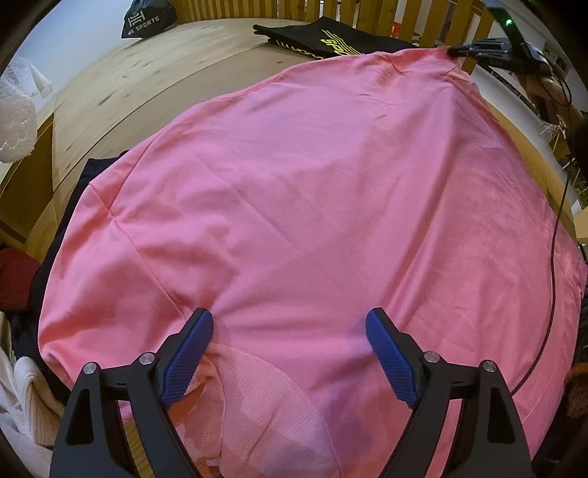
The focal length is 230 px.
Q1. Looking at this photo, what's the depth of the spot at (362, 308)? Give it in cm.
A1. 10.8 centimeters

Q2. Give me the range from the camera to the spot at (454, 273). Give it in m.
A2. 0.114 meters

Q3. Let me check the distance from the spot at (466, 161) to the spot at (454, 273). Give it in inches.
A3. 4.6 inches

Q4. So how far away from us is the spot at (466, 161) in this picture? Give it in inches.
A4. 5.8 inches

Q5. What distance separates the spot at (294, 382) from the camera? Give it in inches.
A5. 3.6 inches

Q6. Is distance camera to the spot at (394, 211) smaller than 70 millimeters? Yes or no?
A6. no

